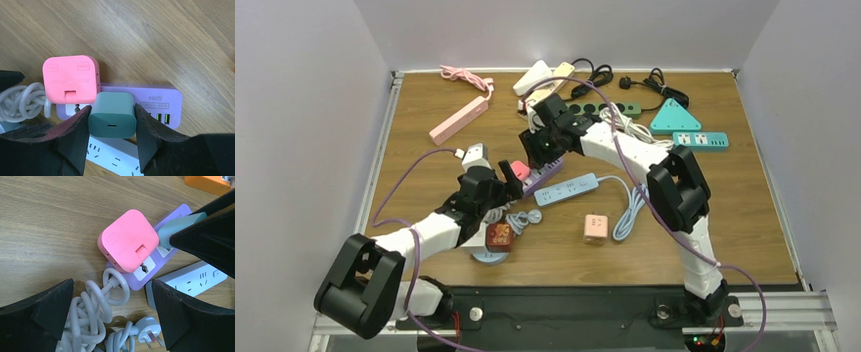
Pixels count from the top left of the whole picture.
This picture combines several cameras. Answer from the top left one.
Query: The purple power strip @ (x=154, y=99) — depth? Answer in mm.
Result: approximately 165 mm
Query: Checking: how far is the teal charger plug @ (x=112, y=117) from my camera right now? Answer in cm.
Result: approximately 12.2 cm
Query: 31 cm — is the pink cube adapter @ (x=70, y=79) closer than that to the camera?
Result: yes
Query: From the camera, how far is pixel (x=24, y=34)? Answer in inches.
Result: approximately 8.4 in
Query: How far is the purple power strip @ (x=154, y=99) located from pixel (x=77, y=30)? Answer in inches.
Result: approximately 5.4 in
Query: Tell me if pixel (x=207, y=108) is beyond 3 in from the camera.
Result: yes
